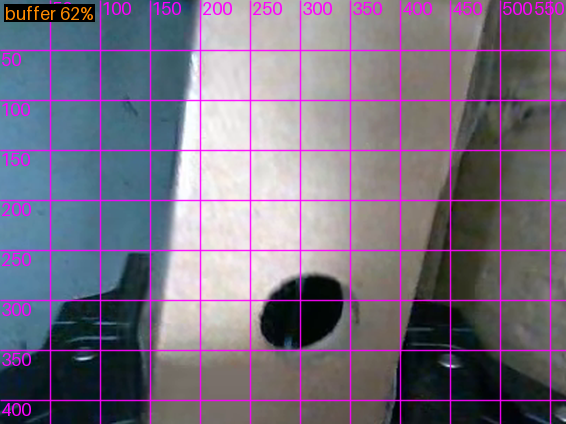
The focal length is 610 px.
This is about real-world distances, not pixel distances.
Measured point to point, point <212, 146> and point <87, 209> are 16 cm apart.
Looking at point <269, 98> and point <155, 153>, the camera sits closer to point <269, 98>.
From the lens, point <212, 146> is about 10 cm away.
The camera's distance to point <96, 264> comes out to 25 cm.
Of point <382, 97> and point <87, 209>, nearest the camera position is point <382, 97>.
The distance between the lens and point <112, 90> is 24 cm.
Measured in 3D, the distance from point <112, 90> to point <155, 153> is 3 cm.
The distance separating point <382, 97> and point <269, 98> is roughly 2 cm.
